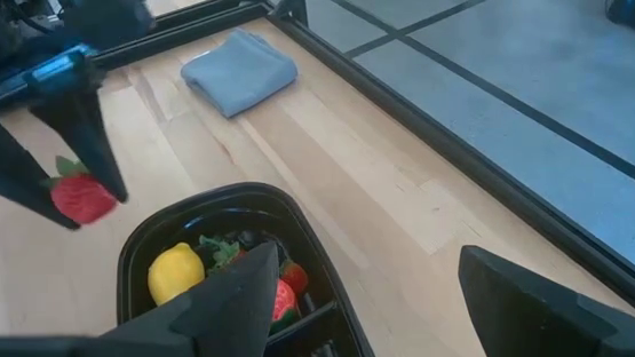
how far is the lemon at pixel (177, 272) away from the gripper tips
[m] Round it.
That's about 0.24 m.
